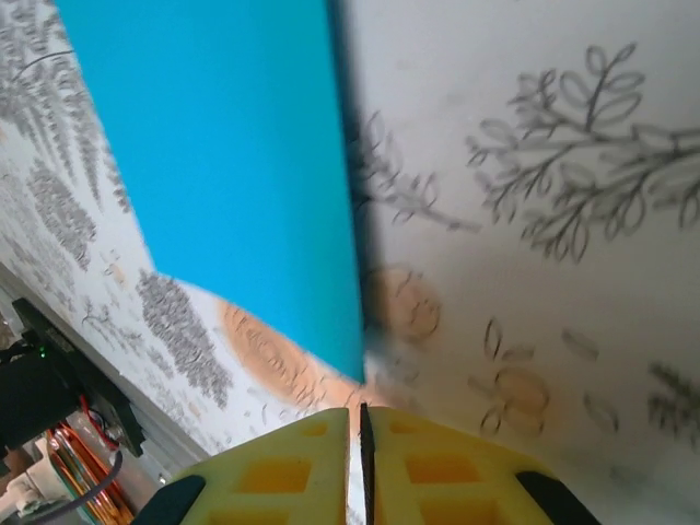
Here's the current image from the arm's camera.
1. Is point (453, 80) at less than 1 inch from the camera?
nope
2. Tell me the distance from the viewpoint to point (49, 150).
roughly 6.6 inches
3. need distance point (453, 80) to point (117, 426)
roughly 14.1 inches
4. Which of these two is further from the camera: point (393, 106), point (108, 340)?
point (108, 340)
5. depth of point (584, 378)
roughly 2.5 inches
